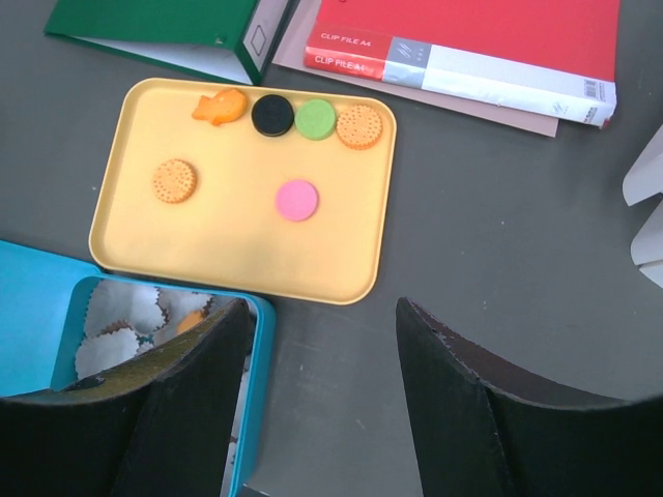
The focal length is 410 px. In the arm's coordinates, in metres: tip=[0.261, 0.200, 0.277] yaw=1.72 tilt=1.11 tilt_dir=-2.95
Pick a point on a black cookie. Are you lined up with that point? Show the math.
Black cookie: pixel (271, 115)
Where the gripper would land, going straight down: (347, 333)
Error right in the picture ≈ -0.079 m
Error up in the picture ≈ 0.230 m
Picture right, in the arm's axes = (cos(yaw), sin(yaw)) = (cos(1.72), sin(1.72)) = (-0.149, 0.989)
Picture up, in the arm's axes = (-sin(yaw), cos(yaw)) = (-0.989, -0.149)
Move = error right × picture right + error up × picture up = -0.079 × (-0.149, 0.989) + 0.230 × (-0.989, -0.149) = (-0.216, -0.112) m
Goal = tip + move = (0.261, 0.200) + (-0.216, -0.112) = (0.045, 0.088) m
Length of the move = √((-0.216)² + (-0.112)²) = 0.243 m
Lined up (within 0.02 m)? 0.243 ≥ 0.02, so no
